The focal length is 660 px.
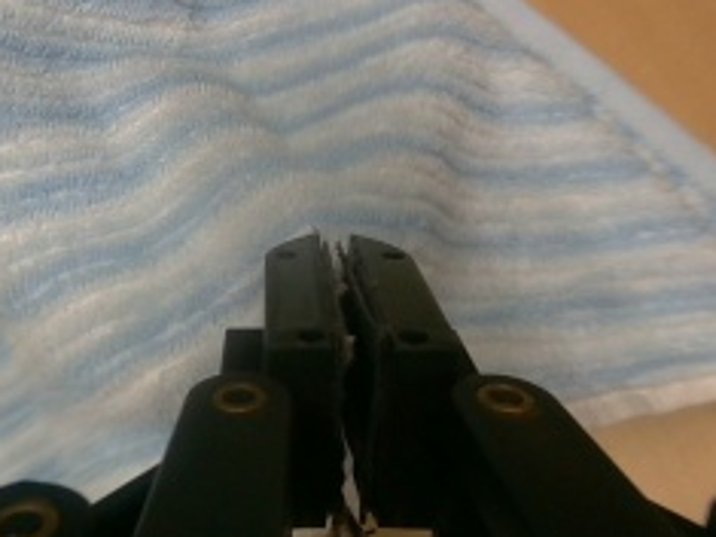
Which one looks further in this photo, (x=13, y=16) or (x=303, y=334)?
(x=13, y=16)

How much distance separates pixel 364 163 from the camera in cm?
20.6

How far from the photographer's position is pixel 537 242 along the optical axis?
0.209 meters

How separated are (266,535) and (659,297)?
0.587ft

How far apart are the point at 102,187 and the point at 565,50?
159 millimetres

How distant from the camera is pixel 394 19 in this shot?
22.4cm

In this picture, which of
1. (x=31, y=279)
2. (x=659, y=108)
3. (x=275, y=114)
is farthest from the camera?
(x=659, y=108)

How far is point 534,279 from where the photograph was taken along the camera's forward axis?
20.4cm

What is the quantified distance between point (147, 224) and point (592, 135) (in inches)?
5.64

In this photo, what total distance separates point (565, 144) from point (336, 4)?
0.287ft

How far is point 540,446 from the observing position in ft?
0.229

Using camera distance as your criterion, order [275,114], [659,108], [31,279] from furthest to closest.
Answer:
[659,108] → [275,114] → [31,279]

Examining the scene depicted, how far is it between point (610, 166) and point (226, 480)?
191 mm

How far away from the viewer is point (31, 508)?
5.9 centimetres

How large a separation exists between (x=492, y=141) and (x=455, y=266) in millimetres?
46

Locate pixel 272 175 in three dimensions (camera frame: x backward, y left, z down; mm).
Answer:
(-194, 26, -27)

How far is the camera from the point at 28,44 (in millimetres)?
184

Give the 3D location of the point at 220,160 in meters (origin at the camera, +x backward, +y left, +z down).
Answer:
(-0.189, 0.040, -0.031)

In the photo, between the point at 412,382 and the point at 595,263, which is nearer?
the point at 412,382

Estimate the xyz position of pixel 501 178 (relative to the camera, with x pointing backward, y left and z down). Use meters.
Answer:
(-0.216, -0.044, -0.028)

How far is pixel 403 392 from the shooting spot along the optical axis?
0.082m

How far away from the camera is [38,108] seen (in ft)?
0.595

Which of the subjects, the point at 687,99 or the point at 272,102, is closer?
the point at 272,102
